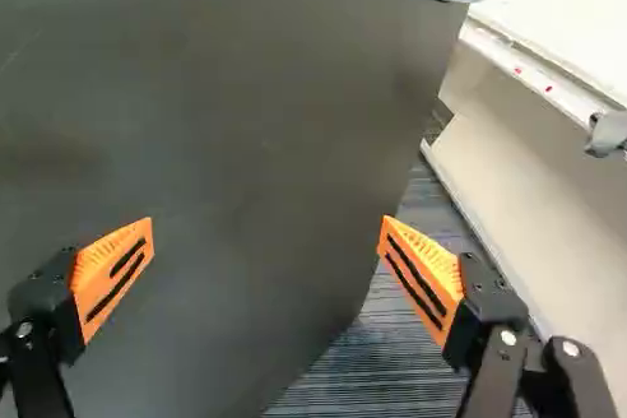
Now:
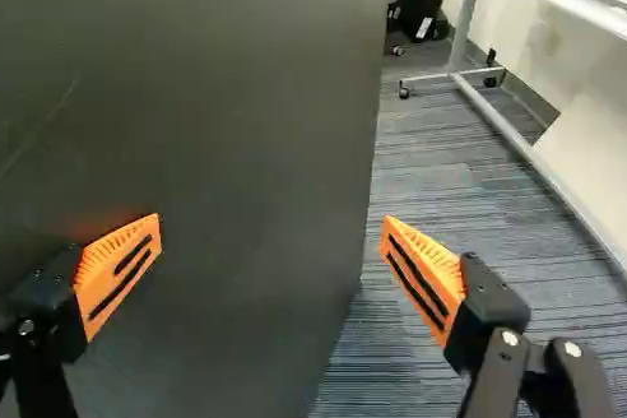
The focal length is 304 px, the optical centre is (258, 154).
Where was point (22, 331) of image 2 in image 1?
on the gripper
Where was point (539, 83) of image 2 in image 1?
[444, 93]
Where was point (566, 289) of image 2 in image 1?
hidden
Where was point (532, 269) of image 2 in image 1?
hidden
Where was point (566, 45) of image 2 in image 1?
[462, 61]
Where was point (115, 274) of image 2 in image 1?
on the gripper
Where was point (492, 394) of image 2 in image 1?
on the gripper
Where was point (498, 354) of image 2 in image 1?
on the gripper
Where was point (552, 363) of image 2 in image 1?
on the gripper
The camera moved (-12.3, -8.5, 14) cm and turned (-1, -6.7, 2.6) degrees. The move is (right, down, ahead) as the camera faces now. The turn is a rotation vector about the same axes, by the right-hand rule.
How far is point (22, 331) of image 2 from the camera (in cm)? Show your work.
Same point in image 1: it moves with the camera, so can't triangulate
Depth ≈ 10.0 cm
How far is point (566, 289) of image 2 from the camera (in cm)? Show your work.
Same point in image 1: hidden, so can't triangulate
Depth ≈ 90.4 cm
